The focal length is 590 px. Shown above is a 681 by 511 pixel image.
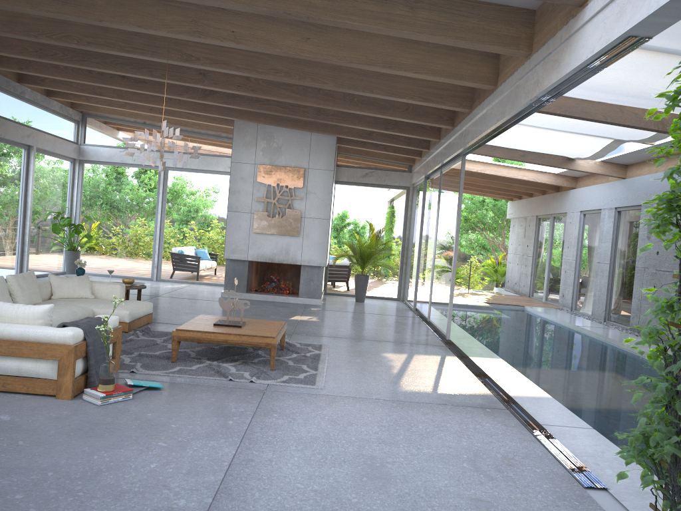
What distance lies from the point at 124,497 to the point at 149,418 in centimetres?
124

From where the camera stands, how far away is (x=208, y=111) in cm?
1101

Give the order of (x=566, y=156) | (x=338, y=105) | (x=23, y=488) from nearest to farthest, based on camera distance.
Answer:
(x=23, y=488)
(x=338, y=105)
(x=566, y=156)

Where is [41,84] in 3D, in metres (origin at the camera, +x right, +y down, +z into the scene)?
(-5.57, -3.19, 10.98)

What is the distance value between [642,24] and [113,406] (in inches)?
170

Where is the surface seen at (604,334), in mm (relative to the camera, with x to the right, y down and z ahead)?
(4802, 1435, 10740)

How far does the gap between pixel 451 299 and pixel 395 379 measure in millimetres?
2988

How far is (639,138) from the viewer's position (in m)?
9.37

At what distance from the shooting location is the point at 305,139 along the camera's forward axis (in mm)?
11632

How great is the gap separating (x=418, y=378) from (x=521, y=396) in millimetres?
1026

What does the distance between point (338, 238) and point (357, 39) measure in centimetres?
777

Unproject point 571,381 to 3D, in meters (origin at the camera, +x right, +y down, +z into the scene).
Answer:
(2.69, 1.47, 6.87)

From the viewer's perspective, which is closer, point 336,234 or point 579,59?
point 579,59

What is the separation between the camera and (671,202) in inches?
106

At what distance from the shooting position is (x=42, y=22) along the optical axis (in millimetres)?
7464

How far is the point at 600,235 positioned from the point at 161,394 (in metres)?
11.3

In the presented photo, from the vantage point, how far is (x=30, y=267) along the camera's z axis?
481 inches

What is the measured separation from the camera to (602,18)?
3.79m

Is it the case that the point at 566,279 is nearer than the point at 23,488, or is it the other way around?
the point at 23,488

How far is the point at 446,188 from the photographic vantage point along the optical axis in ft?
32.2

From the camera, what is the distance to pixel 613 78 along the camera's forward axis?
22.1ft

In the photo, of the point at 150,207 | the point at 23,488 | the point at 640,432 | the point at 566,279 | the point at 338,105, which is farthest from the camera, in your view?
the point at 566,279
